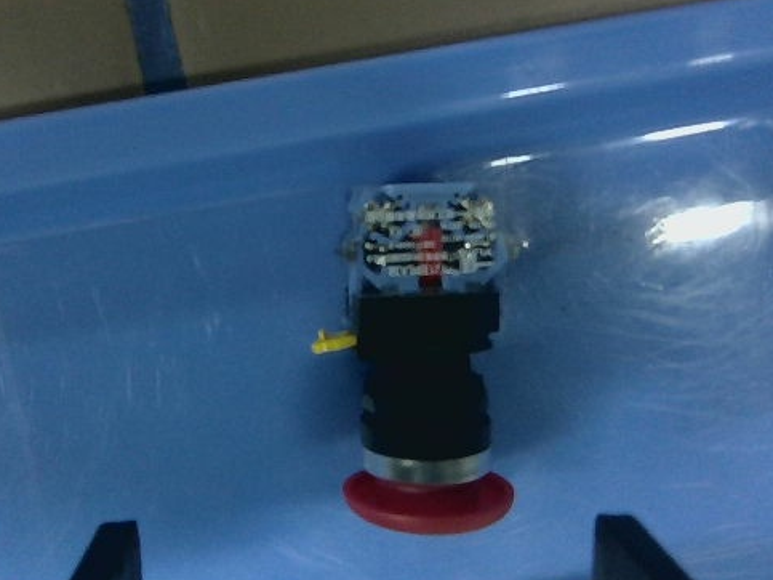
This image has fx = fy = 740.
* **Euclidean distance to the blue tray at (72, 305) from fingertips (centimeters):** 9
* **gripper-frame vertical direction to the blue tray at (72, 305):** up
